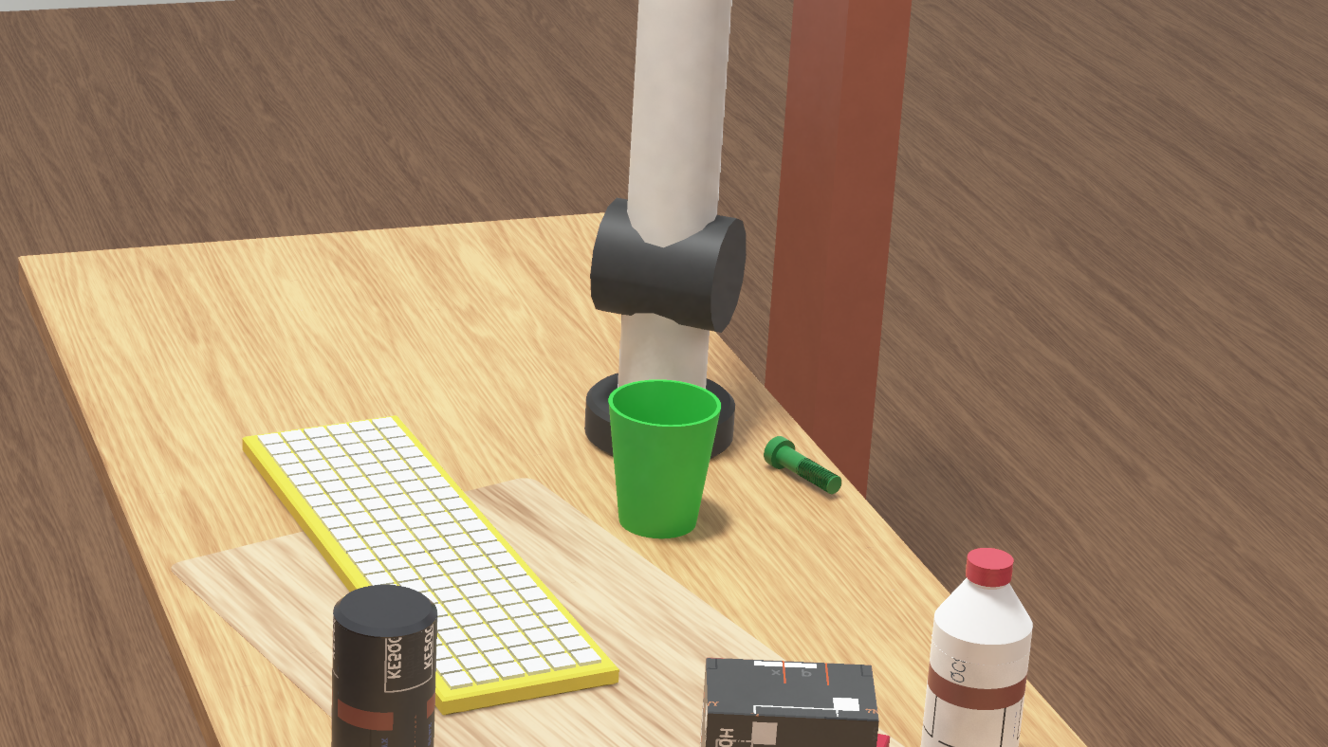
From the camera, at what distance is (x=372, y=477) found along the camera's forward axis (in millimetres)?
2330

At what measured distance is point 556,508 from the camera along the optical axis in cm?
233.7

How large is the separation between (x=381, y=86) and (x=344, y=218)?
72.7 cm

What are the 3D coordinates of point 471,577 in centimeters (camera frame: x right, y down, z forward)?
(-13.8, 14.7, 219.0)

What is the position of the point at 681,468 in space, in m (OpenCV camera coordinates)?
(0.013, 0.071, 2.271)

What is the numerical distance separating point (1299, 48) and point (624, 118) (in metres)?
1.612

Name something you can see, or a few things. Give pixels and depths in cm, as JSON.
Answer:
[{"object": "keyboard", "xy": [433, 551], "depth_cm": 222.8}, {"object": "cup", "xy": [661, 454], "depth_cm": 226.1}]

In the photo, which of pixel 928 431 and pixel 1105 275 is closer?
pixel 928 431

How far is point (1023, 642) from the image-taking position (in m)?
1.971

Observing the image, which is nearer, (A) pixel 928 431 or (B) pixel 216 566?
(B) pixel 216 566

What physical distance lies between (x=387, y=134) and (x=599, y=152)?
0.405m

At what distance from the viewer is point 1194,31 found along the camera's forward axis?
21.891ft

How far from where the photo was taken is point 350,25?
6.380 meters

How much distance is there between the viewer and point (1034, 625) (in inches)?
162.45

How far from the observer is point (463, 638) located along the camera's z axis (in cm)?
210.8

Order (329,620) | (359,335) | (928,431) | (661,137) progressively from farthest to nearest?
(928,431)
(359,335)
(661,137)
(329,620)

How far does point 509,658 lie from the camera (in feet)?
6.843

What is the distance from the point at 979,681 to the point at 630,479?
0.406 meters
